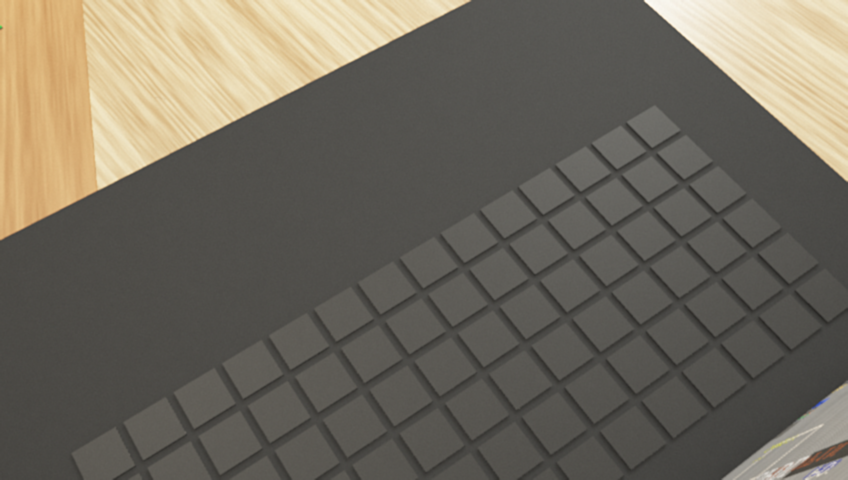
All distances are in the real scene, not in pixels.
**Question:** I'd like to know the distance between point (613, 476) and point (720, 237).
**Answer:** 4.1 in

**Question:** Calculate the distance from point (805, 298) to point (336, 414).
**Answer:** 7.0 in

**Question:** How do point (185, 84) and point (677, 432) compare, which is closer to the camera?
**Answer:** Point (677, 432)

